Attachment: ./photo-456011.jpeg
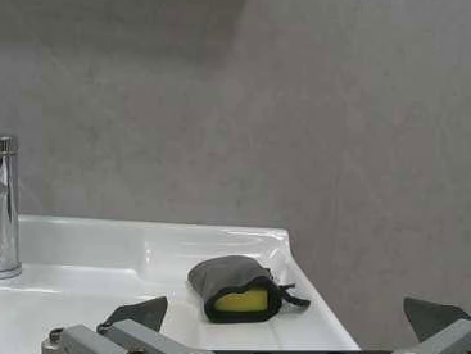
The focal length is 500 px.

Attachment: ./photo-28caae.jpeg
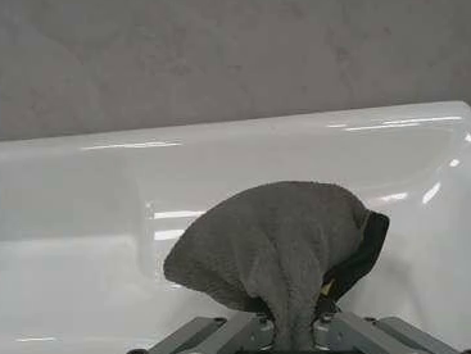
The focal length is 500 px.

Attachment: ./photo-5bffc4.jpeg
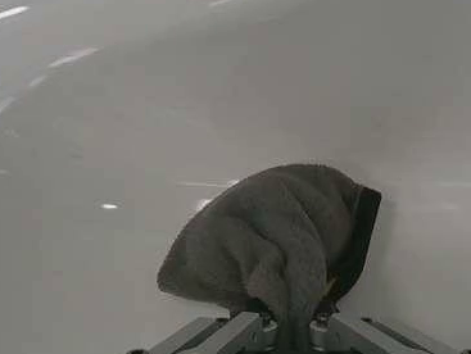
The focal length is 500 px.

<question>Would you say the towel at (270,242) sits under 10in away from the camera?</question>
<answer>yes</answer>
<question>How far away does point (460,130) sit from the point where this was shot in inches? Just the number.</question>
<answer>9.0</answer>
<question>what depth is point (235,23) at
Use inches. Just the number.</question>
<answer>9.2</answer>
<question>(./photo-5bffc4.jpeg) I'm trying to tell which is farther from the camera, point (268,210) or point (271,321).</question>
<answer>point (268,210)</answer>
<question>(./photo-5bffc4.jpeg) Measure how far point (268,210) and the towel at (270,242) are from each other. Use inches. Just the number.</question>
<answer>0.5</answer>
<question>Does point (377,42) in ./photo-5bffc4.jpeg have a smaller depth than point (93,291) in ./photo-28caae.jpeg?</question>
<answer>yes</answer>
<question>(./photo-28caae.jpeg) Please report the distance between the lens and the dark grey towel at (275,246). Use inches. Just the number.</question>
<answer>7.6</answer>
